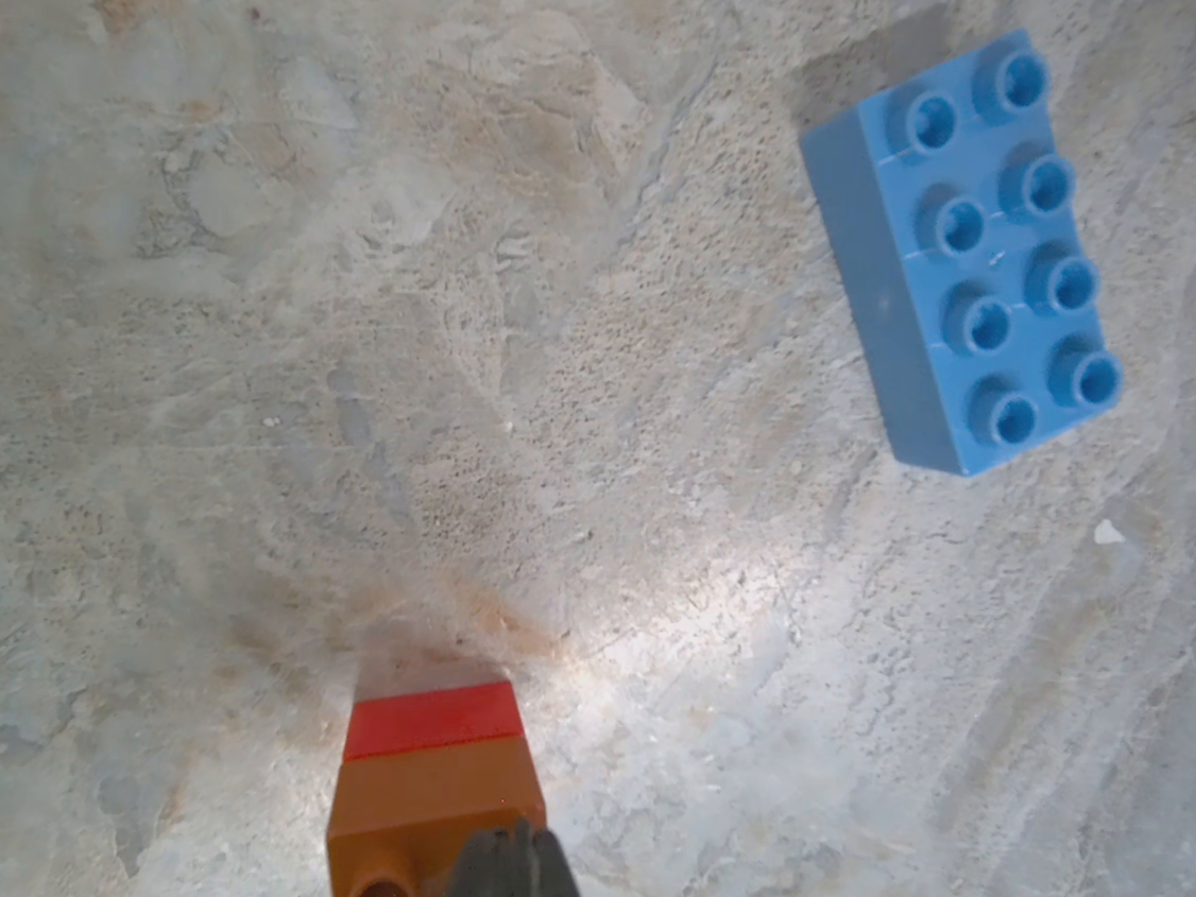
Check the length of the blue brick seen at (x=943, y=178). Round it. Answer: Looks like 2 in.
